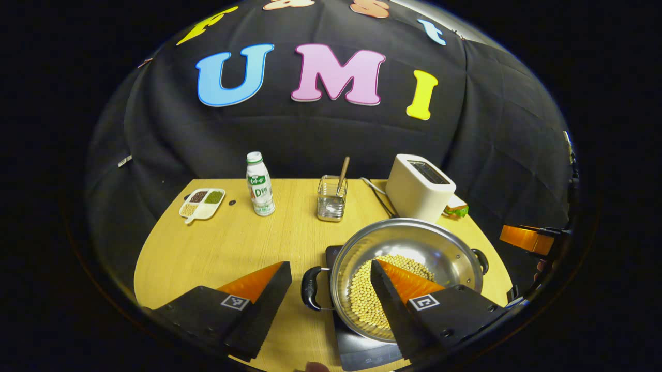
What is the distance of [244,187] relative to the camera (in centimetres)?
58.0

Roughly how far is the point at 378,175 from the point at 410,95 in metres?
0.465

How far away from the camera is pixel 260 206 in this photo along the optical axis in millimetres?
435

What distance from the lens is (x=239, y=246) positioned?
13.79 inches

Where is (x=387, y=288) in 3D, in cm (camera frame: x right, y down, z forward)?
(4.0, 7.7, 9.1)

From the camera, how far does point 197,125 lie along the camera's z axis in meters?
0.472

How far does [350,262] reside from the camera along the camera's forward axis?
24.2 centimetres

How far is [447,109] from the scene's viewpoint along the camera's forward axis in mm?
595

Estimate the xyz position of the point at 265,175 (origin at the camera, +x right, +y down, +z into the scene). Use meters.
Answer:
(-0.166, -0.040, 0.401)

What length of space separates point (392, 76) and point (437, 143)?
1.524ft

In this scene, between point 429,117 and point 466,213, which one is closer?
point 466,213

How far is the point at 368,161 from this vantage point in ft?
2.387

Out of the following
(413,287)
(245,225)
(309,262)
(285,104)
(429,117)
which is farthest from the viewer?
(429,117)

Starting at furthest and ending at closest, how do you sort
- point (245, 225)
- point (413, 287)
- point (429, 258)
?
point (245, 225), point (429, 258), point (413, 287)

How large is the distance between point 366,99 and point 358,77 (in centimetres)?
11.2

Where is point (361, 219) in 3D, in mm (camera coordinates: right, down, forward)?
(91, 98, 468)

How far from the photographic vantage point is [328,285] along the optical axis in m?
0.285

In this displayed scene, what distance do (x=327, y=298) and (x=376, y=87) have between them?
780 millimetres

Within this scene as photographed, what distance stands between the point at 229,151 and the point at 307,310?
0.686 m

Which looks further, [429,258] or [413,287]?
[429,258]

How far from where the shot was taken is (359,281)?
238 millimetres

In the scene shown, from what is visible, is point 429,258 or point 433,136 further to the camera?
point 433,136

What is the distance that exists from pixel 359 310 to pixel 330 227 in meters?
0.275
